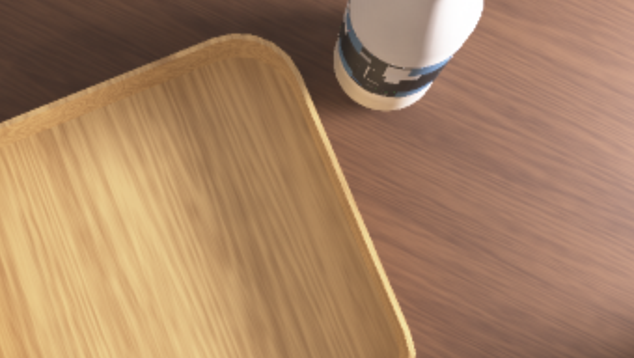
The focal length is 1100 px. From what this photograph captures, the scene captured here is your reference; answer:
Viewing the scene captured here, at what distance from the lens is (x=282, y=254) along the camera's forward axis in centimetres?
62.6

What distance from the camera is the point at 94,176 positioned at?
2.054ft

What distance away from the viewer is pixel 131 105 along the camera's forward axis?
63.2 cm

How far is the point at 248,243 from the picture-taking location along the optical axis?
2.055 feet

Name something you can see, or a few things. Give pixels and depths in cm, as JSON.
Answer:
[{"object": "tray", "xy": [165, 286], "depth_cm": 62.1}]

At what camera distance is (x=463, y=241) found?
0.64 meters

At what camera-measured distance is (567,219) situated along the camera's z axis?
640mm

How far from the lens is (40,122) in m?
0.60
